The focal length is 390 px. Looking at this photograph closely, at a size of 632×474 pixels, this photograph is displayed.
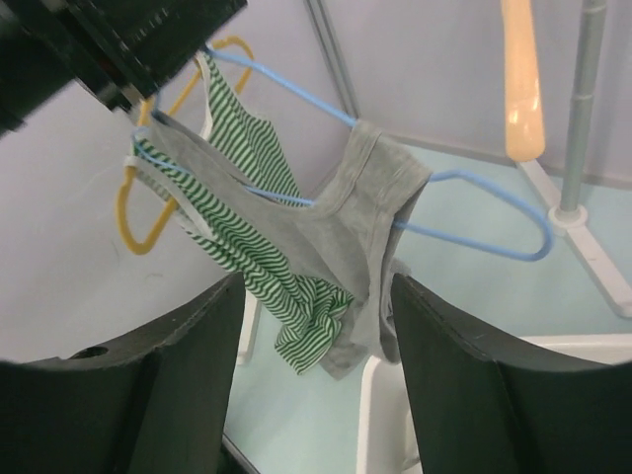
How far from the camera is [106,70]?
17.8 cm

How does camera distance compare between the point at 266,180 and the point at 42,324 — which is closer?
the point at 266,180

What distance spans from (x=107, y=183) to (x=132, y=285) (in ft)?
0.664

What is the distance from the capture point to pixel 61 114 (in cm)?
55.5

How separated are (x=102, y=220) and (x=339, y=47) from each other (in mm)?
606

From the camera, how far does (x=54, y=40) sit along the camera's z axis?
0.159 m

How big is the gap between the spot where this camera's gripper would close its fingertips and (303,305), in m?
0.462

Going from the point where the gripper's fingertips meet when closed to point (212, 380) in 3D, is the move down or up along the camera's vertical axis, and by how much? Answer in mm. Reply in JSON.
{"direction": "down", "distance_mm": 23}

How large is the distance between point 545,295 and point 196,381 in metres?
0.616

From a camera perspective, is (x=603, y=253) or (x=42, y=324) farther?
(x=42, y=324)

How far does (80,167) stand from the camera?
1.957 feet

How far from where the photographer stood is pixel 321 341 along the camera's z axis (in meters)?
0.640

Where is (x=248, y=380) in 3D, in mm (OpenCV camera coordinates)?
(-125, 245, 668)

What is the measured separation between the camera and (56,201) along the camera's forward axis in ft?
1.931

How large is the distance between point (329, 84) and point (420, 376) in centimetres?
89.7

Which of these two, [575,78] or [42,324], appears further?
[42,324]

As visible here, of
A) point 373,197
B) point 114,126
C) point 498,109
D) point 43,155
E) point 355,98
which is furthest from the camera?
point 355,98

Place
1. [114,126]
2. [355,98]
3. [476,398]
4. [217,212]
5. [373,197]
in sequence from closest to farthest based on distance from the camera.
[476,398], [373,197], [217,212], [114,126], [355,98]

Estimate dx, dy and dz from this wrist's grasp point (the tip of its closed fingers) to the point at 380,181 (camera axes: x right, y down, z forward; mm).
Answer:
(35, -50, 70)

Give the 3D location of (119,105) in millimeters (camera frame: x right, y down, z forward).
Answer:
(-96, -64, 183)

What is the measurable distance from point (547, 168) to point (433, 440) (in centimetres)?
77.2

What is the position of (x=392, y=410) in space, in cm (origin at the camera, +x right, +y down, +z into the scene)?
(8.8, 20.8, 46.6)

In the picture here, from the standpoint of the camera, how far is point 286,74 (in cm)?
81.8

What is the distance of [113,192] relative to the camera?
64.4 cm

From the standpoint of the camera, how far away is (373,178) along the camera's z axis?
8.71 inches

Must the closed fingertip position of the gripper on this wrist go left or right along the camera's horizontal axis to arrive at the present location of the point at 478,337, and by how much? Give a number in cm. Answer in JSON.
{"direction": "right", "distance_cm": 3.7}

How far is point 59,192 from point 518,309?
725 millimetres
